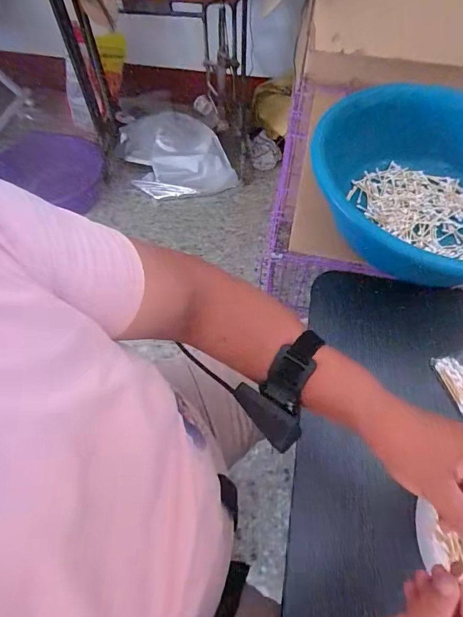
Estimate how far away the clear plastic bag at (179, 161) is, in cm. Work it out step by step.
Edges: (123, 157), (227, 157)
Physical size ~ 38.8 cm
Apparent size = 227 - 123 = 104 px
Focal length ~ 370 px
Distance from the camera = focal length * physical size / apparent size = 370 * 38.8 / 104 = 138.0 cm
